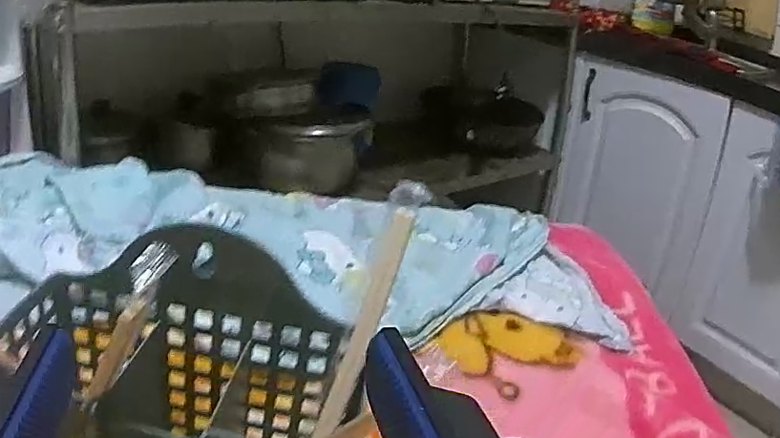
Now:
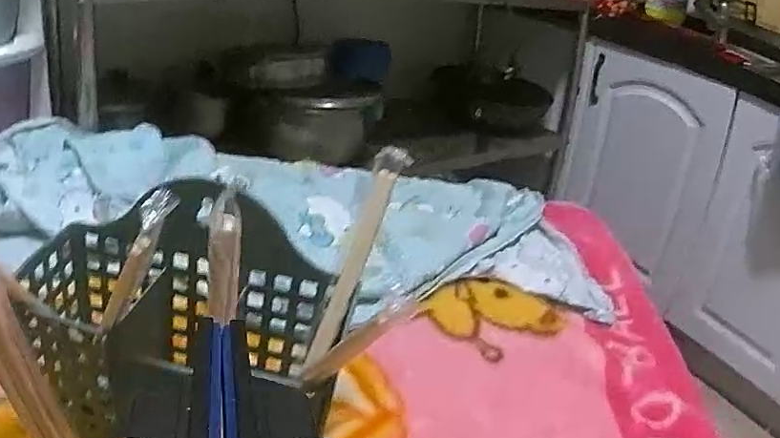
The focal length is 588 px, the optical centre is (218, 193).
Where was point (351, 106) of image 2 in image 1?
[342, 132]
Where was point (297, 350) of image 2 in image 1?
[308, 406]
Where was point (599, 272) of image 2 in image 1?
[611, 297]
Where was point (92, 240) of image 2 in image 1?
[77, 291]
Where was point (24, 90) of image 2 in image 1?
[4, 123]
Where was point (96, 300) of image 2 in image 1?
[84, 355]
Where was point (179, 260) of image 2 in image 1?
[175, 311]
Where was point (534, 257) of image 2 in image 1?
[543, 284]
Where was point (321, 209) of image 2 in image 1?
[319, 244]
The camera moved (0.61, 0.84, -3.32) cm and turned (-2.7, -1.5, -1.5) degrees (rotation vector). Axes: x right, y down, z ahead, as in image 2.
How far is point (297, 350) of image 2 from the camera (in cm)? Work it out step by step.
Match in image 1: (308, 406)
Lens distortion: too large to triangulate
Depth ≈ 32.7 cm
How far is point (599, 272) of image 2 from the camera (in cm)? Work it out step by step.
Match in image 1: (611, 297)
Lens distortion: too large to triangulate
Depth ≈ 50.6 cm
